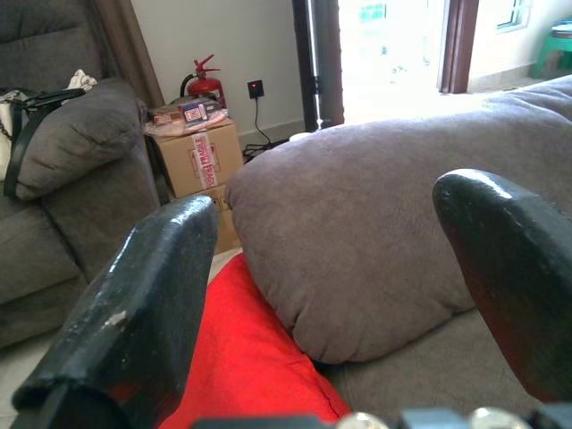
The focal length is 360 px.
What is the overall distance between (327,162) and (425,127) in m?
0.137

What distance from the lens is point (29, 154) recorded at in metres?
0.721

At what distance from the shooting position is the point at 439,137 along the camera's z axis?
1.325ft

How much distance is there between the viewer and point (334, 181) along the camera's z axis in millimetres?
358

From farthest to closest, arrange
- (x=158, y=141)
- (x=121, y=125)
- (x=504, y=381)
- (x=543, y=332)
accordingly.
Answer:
(x=158, y=141) → (x=121, y=125) → (x=504, y=381) → (x=543, y=332)

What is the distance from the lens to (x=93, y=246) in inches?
33.61

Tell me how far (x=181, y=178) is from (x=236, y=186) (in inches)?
26.49

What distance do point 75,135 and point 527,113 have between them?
78.2cm

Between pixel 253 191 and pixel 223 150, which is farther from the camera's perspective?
pixel 223 150

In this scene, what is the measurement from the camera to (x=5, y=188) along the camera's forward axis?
74.8cm

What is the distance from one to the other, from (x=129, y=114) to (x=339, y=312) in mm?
708

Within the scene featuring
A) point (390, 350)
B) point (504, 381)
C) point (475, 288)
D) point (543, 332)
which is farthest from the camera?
point (390, 350)

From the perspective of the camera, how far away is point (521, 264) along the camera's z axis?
6.8 cm

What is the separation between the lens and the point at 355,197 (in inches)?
13.60

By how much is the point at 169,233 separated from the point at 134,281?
1.3 cm

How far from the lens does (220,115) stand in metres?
1.063

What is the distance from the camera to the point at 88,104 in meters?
0.794

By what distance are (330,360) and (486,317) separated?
0.847ft

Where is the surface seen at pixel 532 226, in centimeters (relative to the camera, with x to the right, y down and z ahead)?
(4.7, 0.3, 6.7)

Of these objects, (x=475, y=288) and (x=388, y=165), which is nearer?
(x=475, y=288)

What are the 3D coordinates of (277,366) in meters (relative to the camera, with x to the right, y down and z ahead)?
(-0.007, 0.135, 0.308)

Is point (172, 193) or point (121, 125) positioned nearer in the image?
point (121, 125)

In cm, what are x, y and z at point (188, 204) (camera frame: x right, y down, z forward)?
(-2.4, -0.1, 8.8)
